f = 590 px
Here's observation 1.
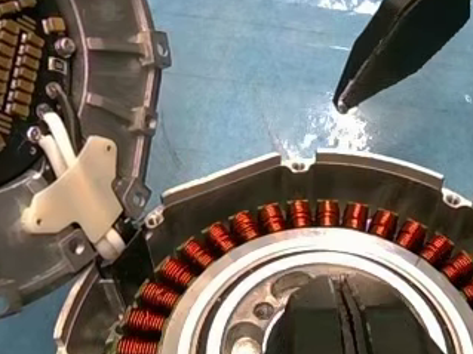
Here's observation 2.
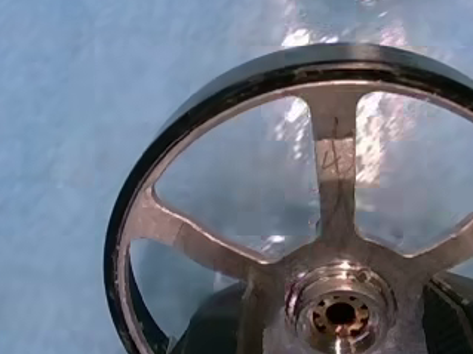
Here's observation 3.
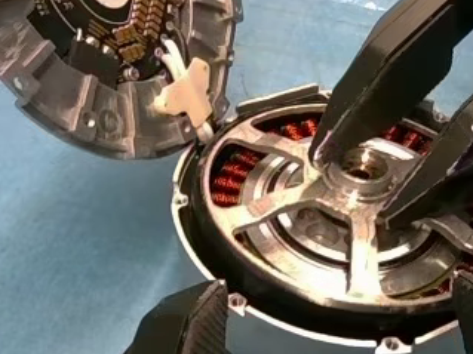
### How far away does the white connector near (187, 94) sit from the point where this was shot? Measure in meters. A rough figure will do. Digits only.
0.15

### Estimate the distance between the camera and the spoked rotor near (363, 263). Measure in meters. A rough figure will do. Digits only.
0.12

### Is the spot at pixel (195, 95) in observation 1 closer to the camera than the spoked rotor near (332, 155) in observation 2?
No

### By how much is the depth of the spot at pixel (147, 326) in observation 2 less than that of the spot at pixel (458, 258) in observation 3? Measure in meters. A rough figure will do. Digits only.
0.02

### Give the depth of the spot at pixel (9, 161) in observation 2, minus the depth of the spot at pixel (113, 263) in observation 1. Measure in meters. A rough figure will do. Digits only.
0.05

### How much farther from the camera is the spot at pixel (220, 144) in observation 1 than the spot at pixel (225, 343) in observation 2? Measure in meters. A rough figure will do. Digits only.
0.10

